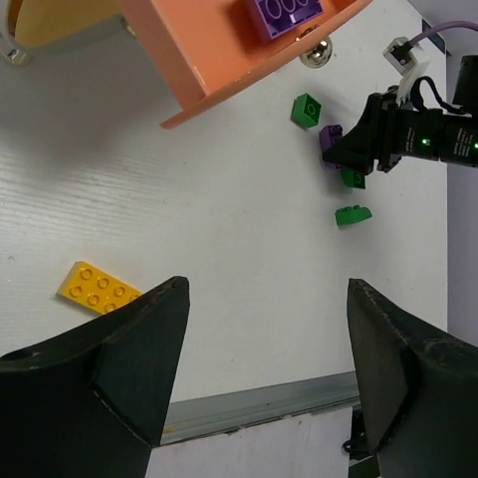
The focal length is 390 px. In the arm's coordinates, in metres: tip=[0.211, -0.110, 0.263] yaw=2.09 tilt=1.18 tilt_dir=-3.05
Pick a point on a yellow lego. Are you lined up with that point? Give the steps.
Yellow lego: at (87, 286)
Going straight down, the gripper lands at: (70, 286)
Offset right in the image ≈ 0.013 m
Offset up in the image ≈ -0.001 m
Image right, in the arm's axes = (cos(yaw), sin(yaw)) = (cos(2.09), sin(2.09)) = (-0.496, 0.868)
Image up, in the arm's axes = (-sin(yaw), cos(yaw)) = (-0.868, -0.496)
Move = offset right · image right + offset up · image up = 0.013 · (-0.496, 0.868) + (-0.001) · (-0.868, -0.496) = (-0.006, 0.012) m
New position = tip + move = (0.211, -0.110) + (-0.006, 0.012) = (0.205, -0.098) m
Length of the move = √((-0.006)² + 0.012²) = 0.013 m
Lined up (within 0.02 m)? 0.013 < 0.02, so yes
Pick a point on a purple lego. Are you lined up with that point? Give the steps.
Purple lego: at (275, 17)
Going straight down, the gripper lands at: (70, 286)
Offset right in the image ≈ 0.056 m
Offset up in the image ≈ 0.170 m
Image right, in the arm's axes = (cos(yaw), sin(yaw)) = (cos(2.09), sin(2.09)) = (-0.496, 0.868)
Image up, in the arm's axes = (-sin(yaw), cos(yaw)) = (-0.868, -0.496)
Move = offset right · image right + offset up · image up = 0.056 · (-0.496, 0.868) + 0.170 · (-0.868, -0.496) = (-0.175, -0.036) m
New position = tip + move = (0.211, -0.110) + (-0.175, -0.036) = (0.036, -0.146) m
Length of the move = √((-0.175)² + (-0.036)²) = 0.179 m
Lined up (within 0.02 m)? 0.179 ≥ 0.02, so no
